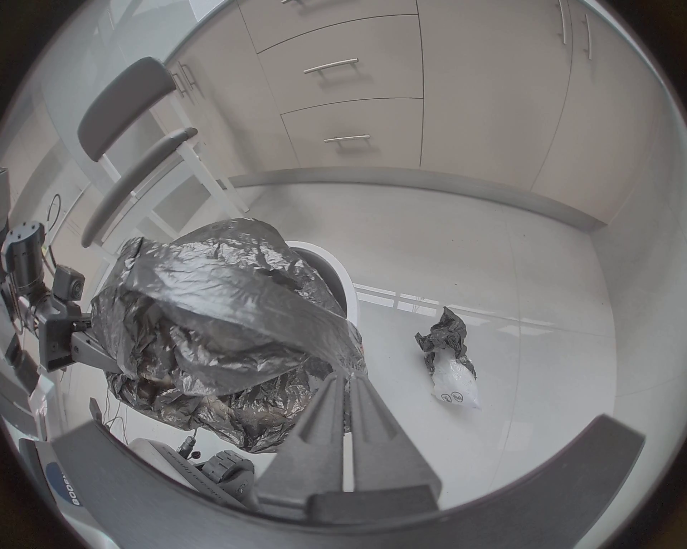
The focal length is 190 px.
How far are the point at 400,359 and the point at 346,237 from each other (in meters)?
0.381

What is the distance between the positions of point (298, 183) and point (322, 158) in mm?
252

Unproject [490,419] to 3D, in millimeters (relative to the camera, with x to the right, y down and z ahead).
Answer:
(312, 307, 262)

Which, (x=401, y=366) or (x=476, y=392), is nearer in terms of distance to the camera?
(x=476, y=392)

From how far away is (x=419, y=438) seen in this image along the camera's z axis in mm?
282

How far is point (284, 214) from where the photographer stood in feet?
2.330

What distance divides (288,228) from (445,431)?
2.461ft

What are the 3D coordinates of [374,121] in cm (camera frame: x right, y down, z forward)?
(8.9, -44.2, 43.6)

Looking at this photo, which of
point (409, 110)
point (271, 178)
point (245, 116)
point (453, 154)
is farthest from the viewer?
point (271, 178)

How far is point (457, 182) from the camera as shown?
0.546 metres

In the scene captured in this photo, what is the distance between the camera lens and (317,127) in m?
0.501

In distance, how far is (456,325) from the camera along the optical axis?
0.999 ft

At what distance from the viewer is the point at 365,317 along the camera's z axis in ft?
1.434

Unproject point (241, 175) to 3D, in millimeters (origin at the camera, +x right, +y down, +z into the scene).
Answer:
(-554, -542, 856)

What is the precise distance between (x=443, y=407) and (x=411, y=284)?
294 mm

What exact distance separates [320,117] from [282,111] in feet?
0.452

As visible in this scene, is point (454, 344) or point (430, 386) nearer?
point (454, 344)

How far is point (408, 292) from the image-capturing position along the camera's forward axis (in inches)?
17.63

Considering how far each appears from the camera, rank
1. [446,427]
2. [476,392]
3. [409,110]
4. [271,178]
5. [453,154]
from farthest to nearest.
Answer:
[271,178]
[453,154]
[409,110]
[446,427]
[476,392]

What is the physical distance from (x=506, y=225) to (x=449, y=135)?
1.139 feet

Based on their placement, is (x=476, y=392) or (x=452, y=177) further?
(x=452, y=177)

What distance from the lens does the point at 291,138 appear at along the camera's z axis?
1.837 feet

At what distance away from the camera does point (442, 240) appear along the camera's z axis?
0.503m
